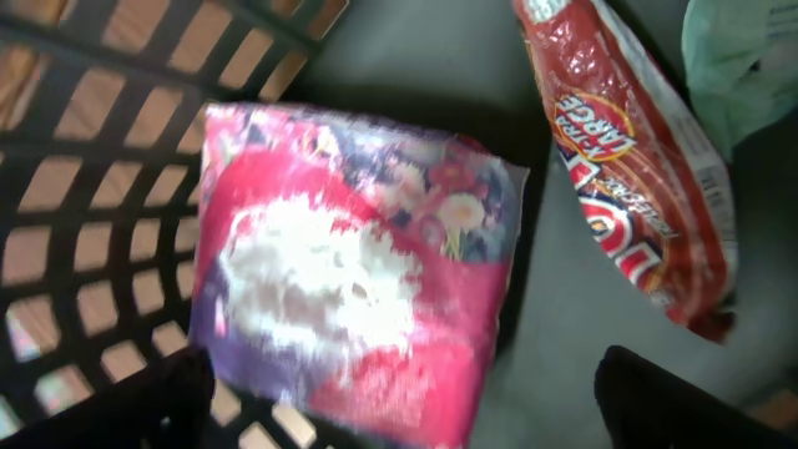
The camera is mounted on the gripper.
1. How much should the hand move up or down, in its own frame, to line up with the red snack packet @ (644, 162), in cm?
For the arm to point straight at the red snack packet @ (644, 162), its up/down shift in gripper coordinates is 2.8 cm up.
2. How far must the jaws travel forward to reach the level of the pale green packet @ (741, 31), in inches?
In the gripper's forward direction, the gap from the tips to the pale green packet @ (741, 31) measures 3.3 in.
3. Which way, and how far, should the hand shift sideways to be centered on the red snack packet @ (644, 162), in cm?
The side offset from the fingertips to the red snack packet @ (644, 162) works out to 8.9 cm right.
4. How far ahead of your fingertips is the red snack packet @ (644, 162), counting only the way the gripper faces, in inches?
Along the tool axis, the red snack packet @ (644, 162) sits beyond the tool tip by 2.8 in.
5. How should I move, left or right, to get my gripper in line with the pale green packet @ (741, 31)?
Compared with the jaws, the pale green packet @ (741, 31) is off to the right.
